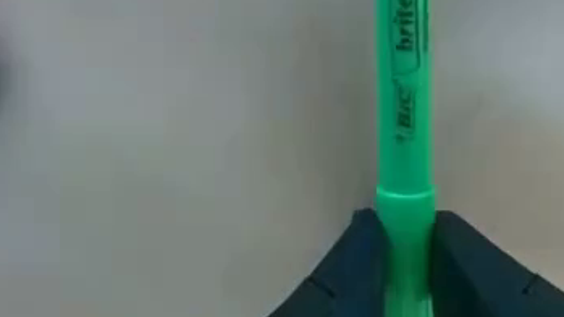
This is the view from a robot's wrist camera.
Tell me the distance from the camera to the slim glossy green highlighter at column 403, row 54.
9.1cm.
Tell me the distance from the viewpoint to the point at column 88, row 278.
11.9cm.
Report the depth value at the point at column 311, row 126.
10.9cm.
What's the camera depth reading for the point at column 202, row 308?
11.8cm.
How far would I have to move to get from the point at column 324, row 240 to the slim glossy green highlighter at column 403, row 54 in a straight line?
4.4cm.
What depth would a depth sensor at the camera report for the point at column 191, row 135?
11.2cm.
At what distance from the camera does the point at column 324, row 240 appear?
11.3cm.
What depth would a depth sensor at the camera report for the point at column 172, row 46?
10.9cm.
